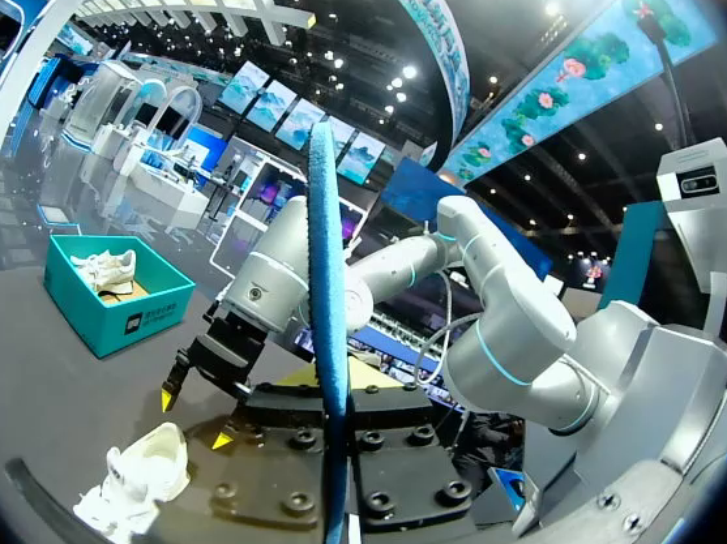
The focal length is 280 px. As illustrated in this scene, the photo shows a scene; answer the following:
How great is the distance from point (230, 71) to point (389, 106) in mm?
4944

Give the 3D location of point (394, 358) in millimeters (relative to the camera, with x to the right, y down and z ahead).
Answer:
(261, 712, 2201)

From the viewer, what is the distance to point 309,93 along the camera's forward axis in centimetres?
639.5

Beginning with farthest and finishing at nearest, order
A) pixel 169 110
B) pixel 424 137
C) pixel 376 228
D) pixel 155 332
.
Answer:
1. pixel 424 137
2. pixel 169 110
3. pixel 376 228
4. pixel 155 332

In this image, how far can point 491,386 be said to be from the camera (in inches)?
11.69

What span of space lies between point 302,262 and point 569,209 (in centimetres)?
725.4

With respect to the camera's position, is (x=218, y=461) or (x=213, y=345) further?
(x=218, y=461)

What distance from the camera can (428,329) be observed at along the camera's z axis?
8.280ft

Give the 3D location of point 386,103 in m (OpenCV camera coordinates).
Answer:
(0.600, -3.977, 5.676)

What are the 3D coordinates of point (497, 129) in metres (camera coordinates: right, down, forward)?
(2.426, -2.481, 4.017)

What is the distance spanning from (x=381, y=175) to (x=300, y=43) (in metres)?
4.091

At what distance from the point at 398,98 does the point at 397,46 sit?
1.513 m

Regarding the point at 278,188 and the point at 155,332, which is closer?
the point at 155,332

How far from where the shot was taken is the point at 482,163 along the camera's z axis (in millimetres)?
5193

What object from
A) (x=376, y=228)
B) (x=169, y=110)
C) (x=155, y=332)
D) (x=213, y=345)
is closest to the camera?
(x=213, y=345)

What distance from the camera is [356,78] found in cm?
526.4

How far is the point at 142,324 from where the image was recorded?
1.631 ft

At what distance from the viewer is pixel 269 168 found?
634.8 cm

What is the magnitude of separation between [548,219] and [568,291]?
2.026m

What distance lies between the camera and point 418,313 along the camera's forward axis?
2.497 meters

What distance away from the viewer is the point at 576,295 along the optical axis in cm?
526.8

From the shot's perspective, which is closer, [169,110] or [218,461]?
[218,461]

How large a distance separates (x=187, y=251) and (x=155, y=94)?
12.289 feet
